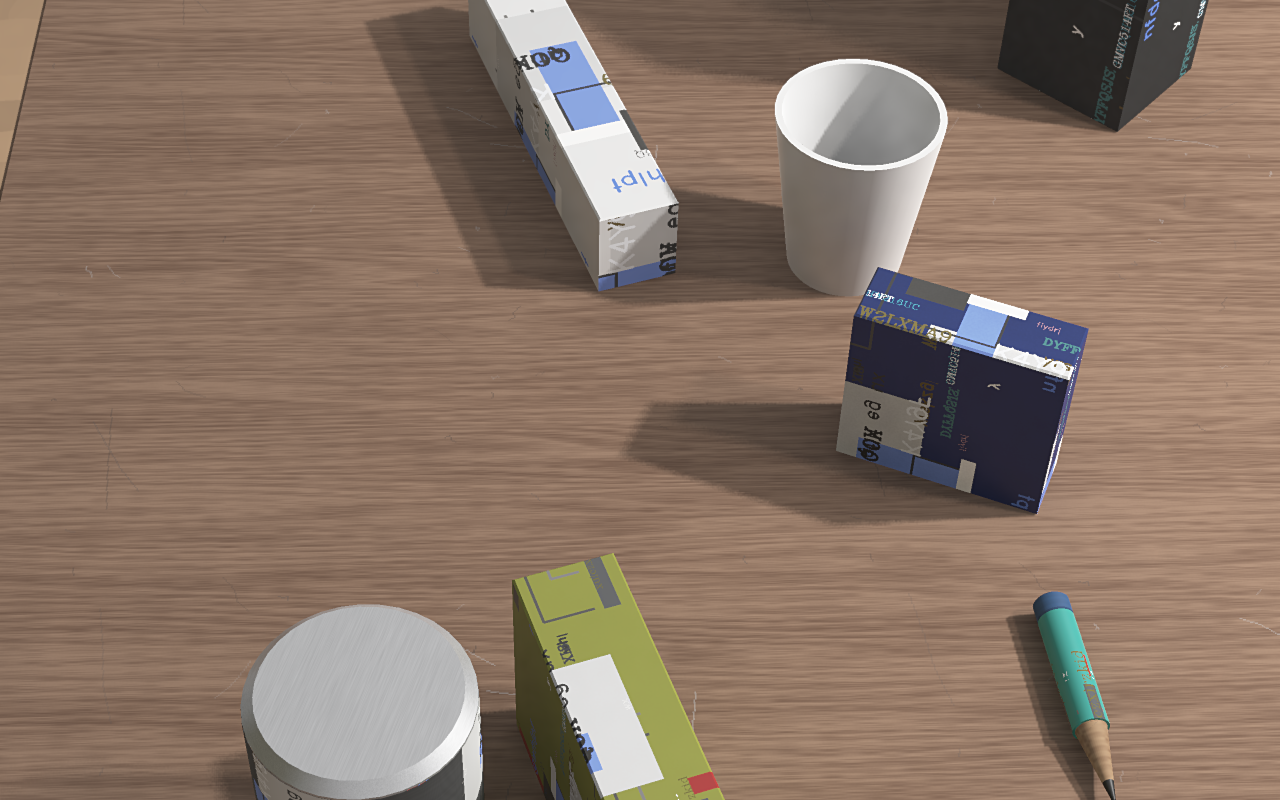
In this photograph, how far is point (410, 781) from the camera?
2.206 feet

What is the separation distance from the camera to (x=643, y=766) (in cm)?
70.2

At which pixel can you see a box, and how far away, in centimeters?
(579, 138), 97.5 centimeters

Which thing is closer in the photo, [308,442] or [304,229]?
[308,442]

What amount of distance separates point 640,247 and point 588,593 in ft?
0.82

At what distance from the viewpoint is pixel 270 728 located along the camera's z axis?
68.1 cm

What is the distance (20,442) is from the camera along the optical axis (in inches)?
35.60

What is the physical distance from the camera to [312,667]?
69.7cm

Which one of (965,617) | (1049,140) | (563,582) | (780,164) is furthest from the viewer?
(1049,140)

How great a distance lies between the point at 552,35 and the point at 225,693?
361 millimetres

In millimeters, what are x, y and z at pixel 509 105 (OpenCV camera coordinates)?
(-61, -139, 1045)

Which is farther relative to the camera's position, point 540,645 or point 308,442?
point 308,442

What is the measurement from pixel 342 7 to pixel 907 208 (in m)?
0.33

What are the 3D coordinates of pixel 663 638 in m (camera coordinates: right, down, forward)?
(0.009, 0.091, 0.844)

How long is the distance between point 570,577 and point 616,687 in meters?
0.05

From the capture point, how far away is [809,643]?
84.4 centimetres

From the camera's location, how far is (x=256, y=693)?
2.263 ft

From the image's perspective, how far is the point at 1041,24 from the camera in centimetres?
104.7
